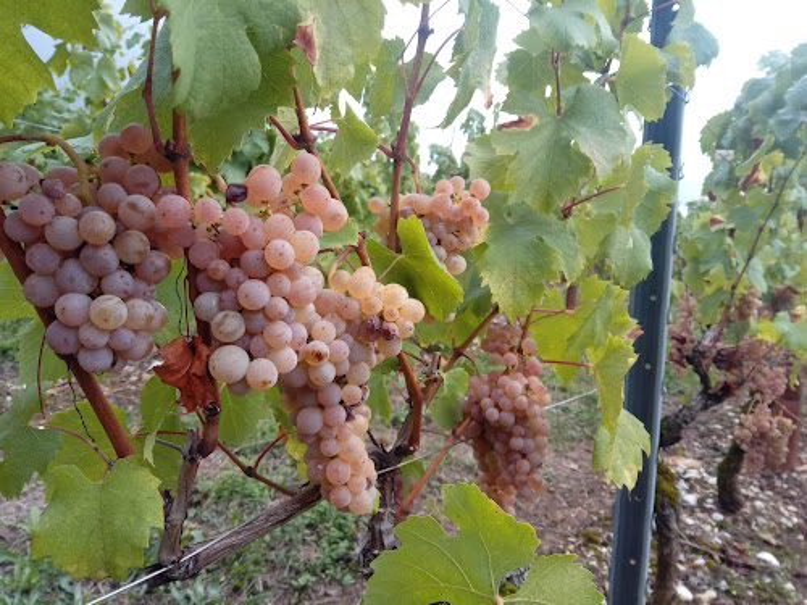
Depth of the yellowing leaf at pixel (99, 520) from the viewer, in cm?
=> It's roughly 42.2 cm from the lens.
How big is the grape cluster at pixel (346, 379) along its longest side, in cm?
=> Probably 13.3 cm.
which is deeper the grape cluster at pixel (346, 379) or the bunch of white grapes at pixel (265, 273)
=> the grape cluster
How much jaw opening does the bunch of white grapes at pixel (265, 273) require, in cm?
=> Best guess: 8.5 cm.
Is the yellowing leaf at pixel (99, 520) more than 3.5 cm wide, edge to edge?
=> yes
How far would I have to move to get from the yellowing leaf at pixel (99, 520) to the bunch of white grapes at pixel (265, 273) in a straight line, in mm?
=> 162 mm
